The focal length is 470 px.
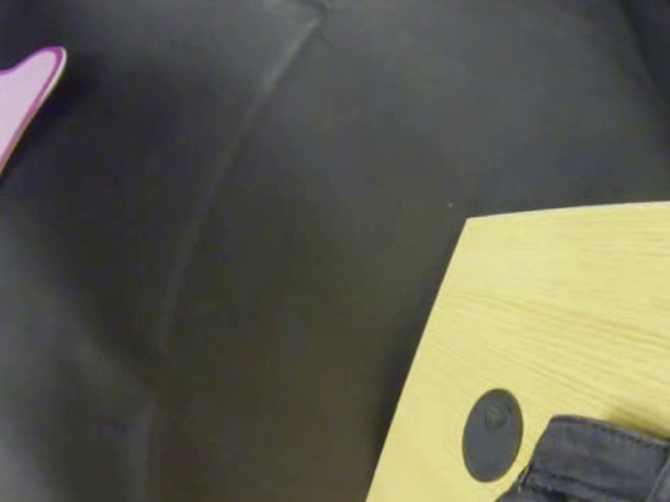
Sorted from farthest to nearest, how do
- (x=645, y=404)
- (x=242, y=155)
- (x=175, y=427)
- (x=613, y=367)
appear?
(x=242, y=155), (x=175, y=427), (x=613, y=367), (x=645, y=404)

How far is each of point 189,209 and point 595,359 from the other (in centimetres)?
27.7

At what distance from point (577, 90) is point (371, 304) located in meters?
0.26

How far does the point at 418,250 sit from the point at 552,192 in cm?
12.3

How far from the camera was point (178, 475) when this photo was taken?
11.41 inches

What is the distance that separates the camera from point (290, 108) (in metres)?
0.34

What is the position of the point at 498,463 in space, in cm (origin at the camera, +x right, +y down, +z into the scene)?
(7.9, 12.1, 19.4)

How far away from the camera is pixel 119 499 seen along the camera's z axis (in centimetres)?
27.2

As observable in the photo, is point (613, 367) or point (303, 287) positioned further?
point (303, 287)

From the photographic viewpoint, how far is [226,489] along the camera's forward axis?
0.30 meters

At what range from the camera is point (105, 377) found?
0.926 ft

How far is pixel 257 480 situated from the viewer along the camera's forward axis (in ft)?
1.01

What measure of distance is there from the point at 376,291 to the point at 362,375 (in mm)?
75

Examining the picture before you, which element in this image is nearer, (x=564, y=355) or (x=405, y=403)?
(x=564, y=355)

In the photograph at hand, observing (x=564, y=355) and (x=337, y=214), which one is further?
(x=337, y=214)

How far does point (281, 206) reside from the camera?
33.5 cm

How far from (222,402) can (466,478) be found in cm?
18.3

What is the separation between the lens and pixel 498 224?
30.7cm

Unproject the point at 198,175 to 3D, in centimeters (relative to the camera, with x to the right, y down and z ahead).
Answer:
(-10.2, -6.5, 31.9)

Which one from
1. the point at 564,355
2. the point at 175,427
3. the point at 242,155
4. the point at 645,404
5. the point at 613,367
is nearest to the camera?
the point at 645,404

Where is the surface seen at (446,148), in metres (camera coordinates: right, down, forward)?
(0.081, -0.094, 0.346)

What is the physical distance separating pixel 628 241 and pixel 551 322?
61 millimetres

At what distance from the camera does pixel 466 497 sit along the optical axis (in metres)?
0.21
